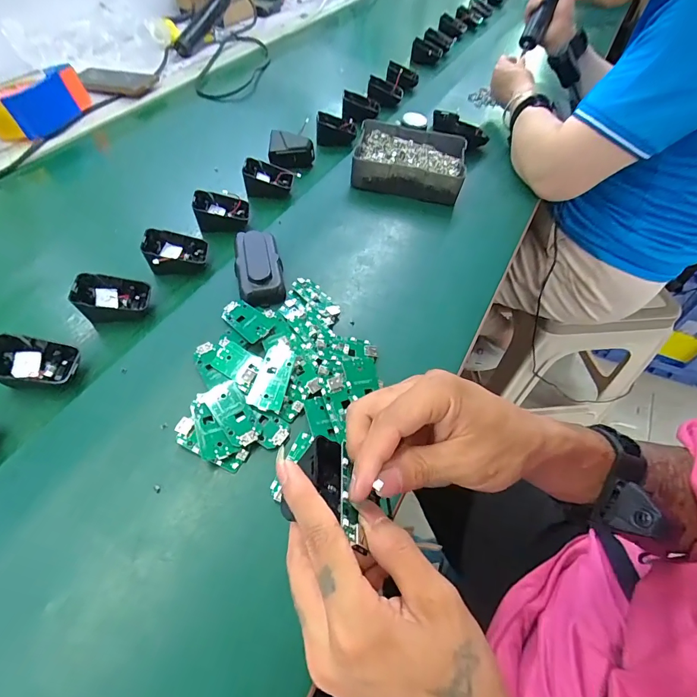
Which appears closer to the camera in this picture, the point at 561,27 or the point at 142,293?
the point at 142,293

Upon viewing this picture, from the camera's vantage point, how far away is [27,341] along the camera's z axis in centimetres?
36.2

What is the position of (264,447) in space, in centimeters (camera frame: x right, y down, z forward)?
(-7.3, 8.6, 34.1)

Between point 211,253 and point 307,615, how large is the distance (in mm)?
423

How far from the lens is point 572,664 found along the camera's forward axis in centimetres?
33.0

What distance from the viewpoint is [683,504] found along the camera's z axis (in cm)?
30.0

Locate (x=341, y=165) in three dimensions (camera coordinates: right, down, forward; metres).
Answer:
(-0.011, -0.282, 0.601)

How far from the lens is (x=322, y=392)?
0.364 metres

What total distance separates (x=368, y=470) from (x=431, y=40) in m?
1.017

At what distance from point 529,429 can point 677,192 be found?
577 millimetres

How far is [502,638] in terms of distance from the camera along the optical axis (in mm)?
377

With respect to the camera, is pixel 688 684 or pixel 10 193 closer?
pixel 688 684

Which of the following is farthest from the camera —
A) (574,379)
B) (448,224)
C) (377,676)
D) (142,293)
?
(574,379)

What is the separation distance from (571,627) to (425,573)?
265 millimetres

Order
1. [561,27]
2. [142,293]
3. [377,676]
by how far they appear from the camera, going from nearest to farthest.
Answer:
1. [377,676]
2. [142,293]
3. [561,27]

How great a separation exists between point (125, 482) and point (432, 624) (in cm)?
26.1

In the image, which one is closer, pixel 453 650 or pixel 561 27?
pixel 453 650

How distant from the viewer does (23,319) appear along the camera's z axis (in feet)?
1.922

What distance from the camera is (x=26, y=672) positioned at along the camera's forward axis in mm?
252

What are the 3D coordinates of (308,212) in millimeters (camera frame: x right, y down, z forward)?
(-55, -187, 536)

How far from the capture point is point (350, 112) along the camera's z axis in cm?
67.7

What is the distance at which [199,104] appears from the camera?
2.498 feet

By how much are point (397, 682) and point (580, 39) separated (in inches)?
38.65
